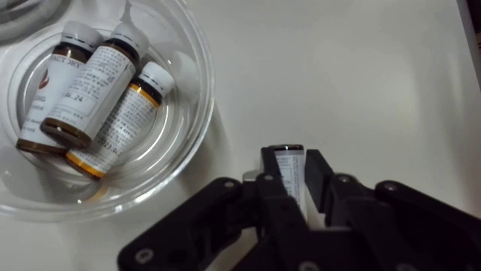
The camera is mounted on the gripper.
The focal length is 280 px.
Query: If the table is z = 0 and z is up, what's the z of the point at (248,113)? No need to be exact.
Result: It's 0.00 meters up.
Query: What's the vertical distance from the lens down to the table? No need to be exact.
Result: It's 0.20 meters up.
